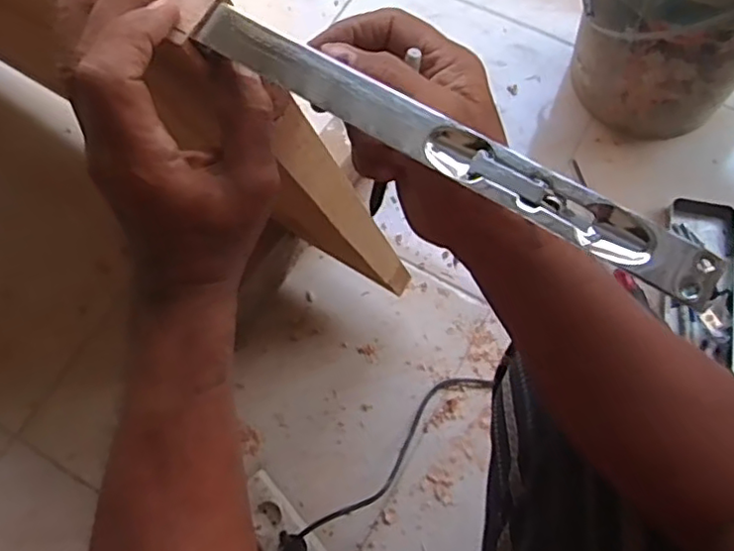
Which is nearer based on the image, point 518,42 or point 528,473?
point 528,473

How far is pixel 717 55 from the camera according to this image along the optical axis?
78.9 cm

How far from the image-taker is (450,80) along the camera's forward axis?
12.66 inches

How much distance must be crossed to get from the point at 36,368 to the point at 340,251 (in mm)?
511

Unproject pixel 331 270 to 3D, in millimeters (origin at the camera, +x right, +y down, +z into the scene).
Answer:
(-52, -9, 952)

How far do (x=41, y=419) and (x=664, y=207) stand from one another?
98.9cm

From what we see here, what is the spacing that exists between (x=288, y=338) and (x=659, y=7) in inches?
25.95

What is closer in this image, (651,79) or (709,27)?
(709,27)

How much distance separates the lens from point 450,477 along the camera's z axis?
83.8 centimetres

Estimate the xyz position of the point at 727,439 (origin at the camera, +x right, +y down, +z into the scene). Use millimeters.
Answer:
(194, 88, 326)

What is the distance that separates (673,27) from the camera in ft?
2.479

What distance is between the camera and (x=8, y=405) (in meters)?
0.949

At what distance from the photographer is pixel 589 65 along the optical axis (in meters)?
0.938

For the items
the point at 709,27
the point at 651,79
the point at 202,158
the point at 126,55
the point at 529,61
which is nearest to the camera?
the point at 126,55

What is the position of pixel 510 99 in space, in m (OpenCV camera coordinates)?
(0.247, -0.302, 1.044)

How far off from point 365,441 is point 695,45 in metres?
0.685

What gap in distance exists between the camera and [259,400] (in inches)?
35.19

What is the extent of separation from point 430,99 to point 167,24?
0.400 ft

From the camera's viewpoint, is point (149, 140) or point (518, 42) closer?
point (149, 140)

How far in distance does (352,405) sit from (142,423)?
0.571 meters

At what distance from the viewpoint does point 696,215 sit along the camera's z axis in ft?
3.021

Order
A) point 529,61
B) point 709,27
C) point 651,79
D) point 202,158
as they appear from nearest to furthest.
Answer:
1. point 202,158
2. point 709,27
3. point 651,79
4. point 529,61

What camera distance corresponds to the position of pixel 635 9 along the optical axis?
772 millimetres
